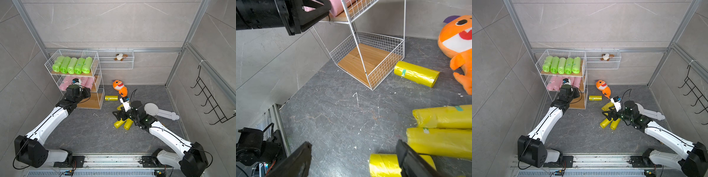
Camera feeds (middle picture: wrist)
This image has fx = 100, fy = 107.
Only counting the approach direction, the orange plush shark located at x=471, y=50 is forward of the fingertip plane by 22.9 cm.
Going by the hand-eye camera, the hand must shift toward the orange plush shark located at x=471, y=50 up.
